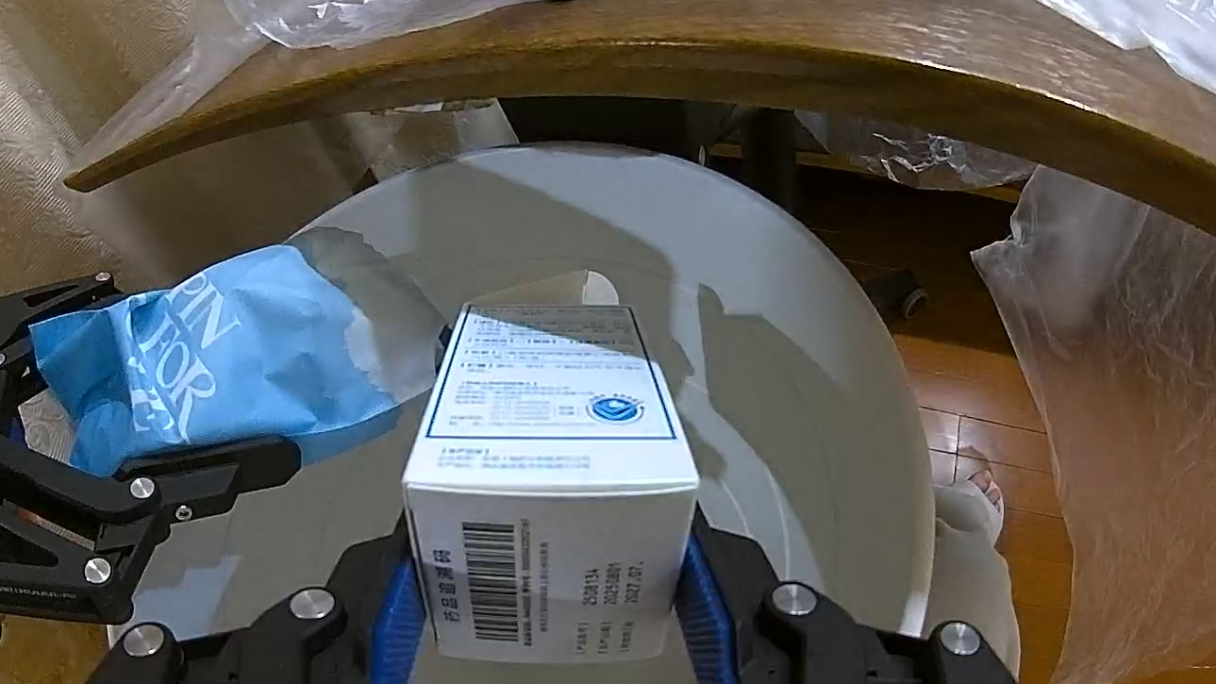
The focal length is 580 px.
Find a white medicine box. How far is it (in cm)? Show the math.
Location: (549, 455)
Opposite edges: (403, 482), (697, 486)
Size in the image = sqrt((697 - 403)^2 + (486 - 482)^2) = 294 px
True size: about 4.5 cm
Distance from the camera = focal length * true size / size in the image = 580 * 4.5 / 294 = 8.9 cm
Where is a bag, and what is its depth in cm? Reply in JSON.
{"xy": [222, 369], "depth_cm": 13.8}
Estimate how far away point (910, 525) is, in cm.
11.0
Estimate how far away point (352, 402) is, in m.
0.16
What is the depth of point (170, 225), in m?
0.43
